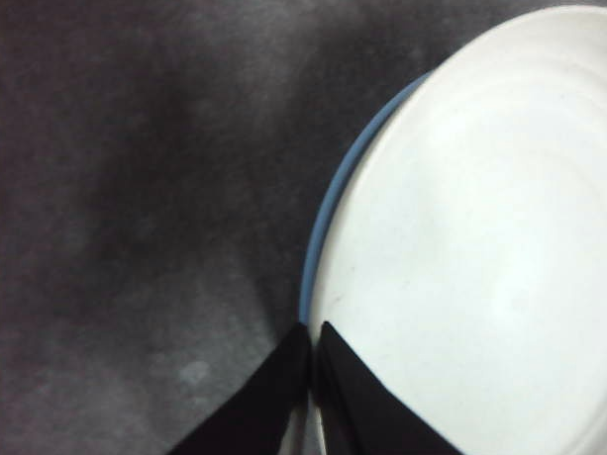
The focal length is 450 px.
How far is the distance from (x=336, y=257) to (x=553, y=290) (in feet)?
0.351

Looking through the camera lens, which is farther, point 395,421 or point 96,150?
point 96,150

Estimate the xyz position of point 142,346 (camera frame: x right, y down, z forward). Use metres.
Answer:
(-0.052, 0.039, 0.148)

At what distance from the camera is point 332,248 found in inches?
4.56

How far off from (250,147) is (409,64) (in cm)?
7.9

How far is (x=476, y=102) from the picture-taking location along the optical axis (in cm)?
14.4

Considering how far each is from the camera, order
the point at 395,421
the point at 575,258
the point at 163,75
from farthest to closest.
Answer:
the point at 575,258, the point at 163,75, the point at 395,421

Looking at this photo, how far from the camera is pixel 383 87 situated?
18.3 centimetres

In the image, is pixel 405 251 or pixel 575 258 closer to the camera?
pixel 405 251

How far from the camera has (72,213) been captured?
14.1cm

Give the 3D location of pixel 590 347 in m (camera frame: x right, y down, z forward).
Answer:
(0.126, 0.053, 0.195)

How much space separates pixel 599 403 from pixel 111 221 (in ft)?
0.708

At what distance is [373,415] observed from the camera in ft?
0.253

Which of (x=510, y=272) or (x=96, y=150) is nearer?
(x=96, y=150)

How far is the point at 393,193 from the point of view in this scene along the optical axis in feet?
0.451

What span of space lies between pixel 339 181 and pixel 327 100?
1.68 inches

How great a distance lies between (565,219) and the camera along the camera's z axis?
178mm

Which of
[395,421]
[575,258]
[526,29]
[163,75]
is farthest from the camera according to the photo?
[575,258]

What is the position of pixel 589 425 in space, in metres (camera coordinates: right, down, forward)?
(0.126, 0.088, 0.196)

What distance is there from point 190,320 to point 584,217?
16.0 centimetres

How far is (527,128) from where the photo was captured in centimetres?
15.9

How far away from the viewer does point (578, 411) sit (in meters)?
0.194

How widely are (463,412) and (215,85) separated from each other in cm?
14.8
